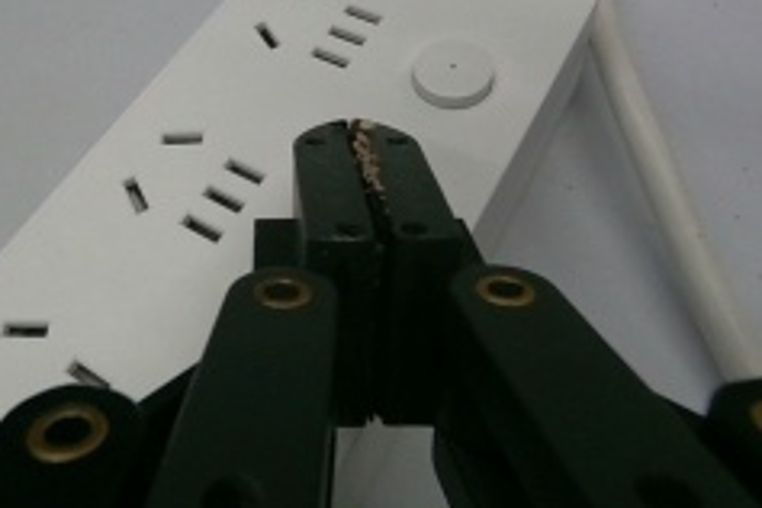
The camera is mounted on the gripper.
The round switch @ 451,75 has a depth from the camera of 13 centimeters.
